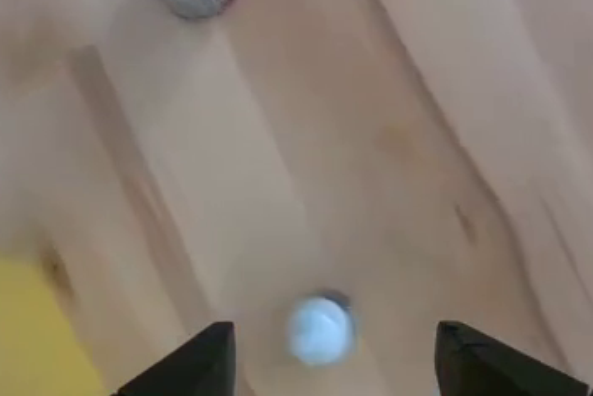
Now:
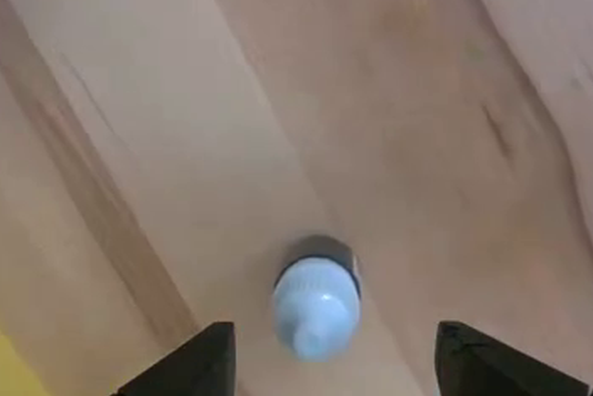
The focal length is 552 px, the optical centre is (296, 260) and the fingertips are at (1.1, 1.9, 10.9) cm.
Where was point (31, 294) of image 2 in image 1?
[111, 324]
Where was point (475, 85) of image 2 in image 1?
[448, 190]
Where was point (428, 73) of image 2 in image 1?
[413, 179]
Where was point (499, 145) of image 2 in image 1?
[466, 234]
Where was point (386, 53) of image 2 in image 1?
[383, 163]
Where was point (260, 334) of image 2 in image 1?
[277, 361]
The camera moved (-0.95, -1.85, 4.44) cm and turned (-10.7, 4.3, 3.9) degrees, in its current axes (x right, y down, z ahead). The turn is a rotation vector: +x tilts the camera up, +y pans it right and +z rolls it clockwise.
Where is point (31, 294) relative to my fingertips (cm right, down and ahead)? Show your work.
In image 1: (111, 324)
Lens distortion: small
Without the rotation = (111, 324) rotated by (10.7, -4.3, -3.9) degrees = (66, 235)
Parallax in y = 235 - 294 = -59 px
Pixels from centre = 235 - 260 = -25 px
Depth = (focal length * move down - pixels from centre * move ahead) / parallax = (552 * (-1.85) - (-25) * 4.44) / (-59) = (-1021.2 - (-111)) / (-59) = -910.2 / (-59) = 15.4 cm
Right of the camera = (x - centre x) * depth / focal length = (31 - 296) * 15.4 / 552 = -7.4 cm
Down from the camera = (y - centre y) * depth / focal length = (294 - 260) * 15.4 / 552 = 0.9 cm
From the fingertips = (right, down, depth) - fingertips = (-7.4, 0.9, 15.4) - (1.1, 1.9, 10.9) = (-8.5, -1.0, 4.5) cm
Between the fingers? no
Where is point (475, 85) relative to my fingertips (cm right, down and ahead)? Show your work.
In image 1: (448, 190)
Lens distortion: small
Without the rotation = (448, 190) rotated by (10.7, -4.3, -3.9) degrees = (401, 74)
Parallax in x = 401 - 475 = -74 px
Pixels from centre = 401 - 296 = 105 px
Depth = (focal length * move right - pixels from centre * move ahead) / parallax = (552 * (-0.95) - 105 * 4.44) / (-74) = (-524.4 - 466.2) / (-74) = -990.6 / (-74) = 13.4 cm
Right of the camera = (x - centre x) * depth / focal length = (475 - 296) * 13.4 / 552 = 4.3 cm
Down from the camera = (y - centre y) * depth / focal length = (85 - 260) * 13.4 / 552 = -4.2 cm
From the fingertips = (right, down, depth) - fingertips = (4.3, -4.2, 13.4) - (1.1, 1.9, 10.9) = (3.2, -6.1, 2.5) cm
Between the fingers? no
